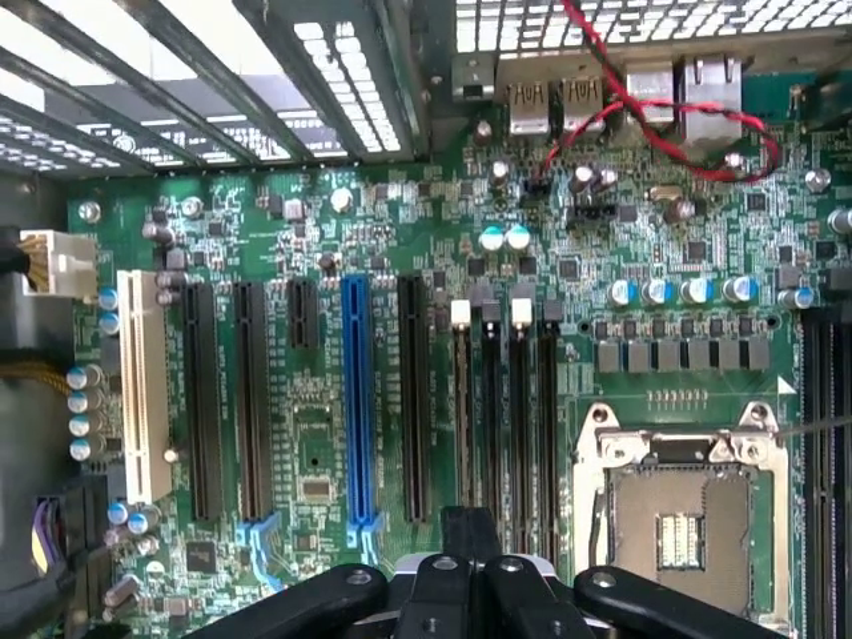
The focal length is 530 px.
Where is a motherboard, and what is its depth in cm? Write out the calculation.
Position in the image: (341, 353)
Endpoints: (76, 357), (814, 356)
Apparent span = sqrt((814 - 76)^2 + (357 - 356)^2) = 738 px
Physical span: about 27.8 cm
Distance = focal length * physical span / apparent span = 530 * 27.8 / 738 = 20.0 cm
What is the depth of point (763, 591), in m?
0.190
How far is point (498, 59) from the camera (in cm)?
15.8
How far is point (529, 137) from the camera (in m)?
0.181
